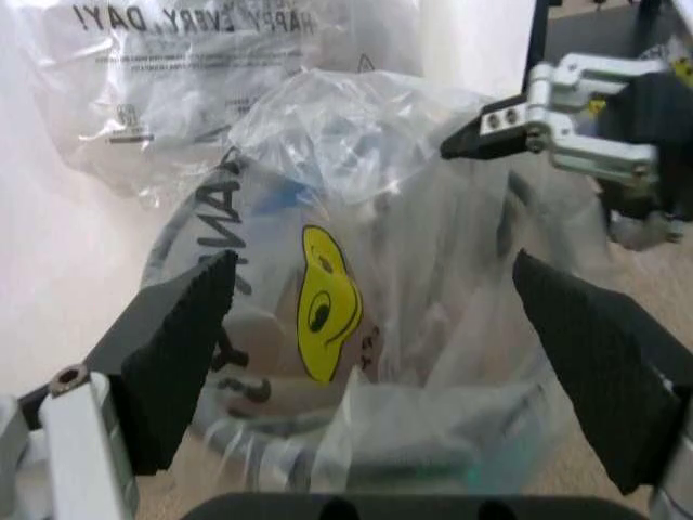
Of the spot at pixel [81, 314] and the spot at pixel [79, 30], the one sitting further away is the spot at pixel [81, 314].
Looking at the spot at pixel [622, 195] and the spot at pixel [49, 196], what sits nearer the lens is the spot at pixel [622, 195].
Depth-wise, of the spot at pixel [167, 30] and the spot at pixel [591, 154], the nearer is the spot at pixel [591, 154].
The distance from the camera to the spot at pixel [165, 135] is 33cm.
The distance of the spot at pixel [167, 30] from the spot at pixel [622, 195] is about 36cm.
The distance of the spot at pixel [79, 30] from the spot at pixel [591, 154] is about 37cm.
